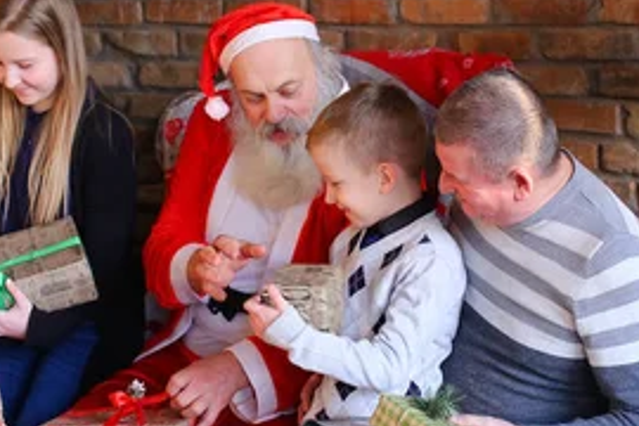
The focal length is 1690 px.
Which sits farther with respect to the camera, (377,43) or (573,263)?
(377,43)

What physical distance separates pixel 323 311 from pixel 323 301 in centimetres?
2

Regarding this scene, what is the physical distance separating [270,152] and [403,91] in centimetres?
42

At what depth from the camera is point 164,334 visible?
3.75 metres

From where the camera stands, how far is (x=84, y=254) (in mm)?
3637

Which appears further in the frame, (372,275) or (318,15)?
(318,15)

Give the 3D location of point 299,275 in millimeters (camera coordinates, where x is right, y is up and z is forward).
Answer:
(-37, -115, 3097)

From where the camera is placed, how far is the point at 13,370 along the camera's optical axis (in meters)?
3.77

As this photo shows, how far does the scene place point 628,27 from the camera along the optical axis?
13.1ft

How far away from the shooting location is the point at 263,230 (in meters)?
3.59

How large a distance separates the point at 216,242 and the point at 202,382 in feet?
0.94

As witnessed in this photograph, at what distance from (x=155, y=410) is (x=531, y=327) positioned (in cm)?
80

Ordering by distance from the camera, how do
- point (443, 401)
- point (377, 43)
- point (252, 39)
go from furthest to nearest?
point (377, 43)
point (252, 39)
point (443, 401)

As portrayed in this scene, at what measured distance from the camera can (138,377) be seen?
3.66 metres

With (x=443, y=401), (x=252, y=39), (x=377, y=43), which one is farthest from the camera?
(x=377, y=43)

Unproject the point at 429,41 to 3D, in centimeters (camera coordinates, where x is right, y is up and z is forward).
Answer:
(28, 44, 432)

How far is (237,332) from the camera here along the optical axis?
3625mm

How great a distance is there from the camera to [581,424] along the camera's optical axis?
2969 millimetres

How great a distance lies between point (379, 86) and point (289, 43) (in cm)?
42

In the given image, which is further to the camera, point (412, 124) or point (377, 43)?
point (377, 43)

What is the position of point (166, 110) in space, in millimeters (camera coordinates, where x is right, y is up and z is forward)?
(-428, 288, 4751)

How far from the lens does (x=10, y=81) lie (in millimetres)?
3758

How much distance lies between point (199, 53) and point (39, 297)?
1342 mm
